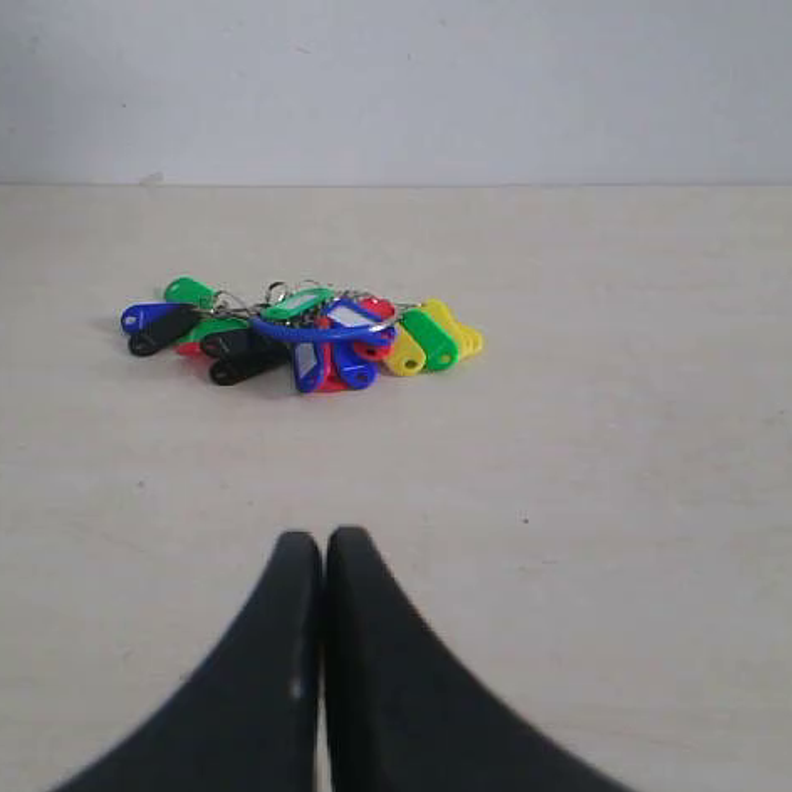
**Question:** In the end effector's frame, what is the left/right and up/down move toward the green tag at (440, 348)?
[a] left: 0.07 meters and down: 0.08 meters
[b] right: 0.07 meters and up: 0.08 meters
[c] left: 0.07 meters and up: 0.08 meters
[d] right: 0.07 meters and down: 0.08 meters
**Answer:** [d]

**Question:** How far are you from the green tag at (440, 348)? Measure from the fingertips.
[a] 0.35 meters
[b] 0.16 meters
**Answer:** [a]

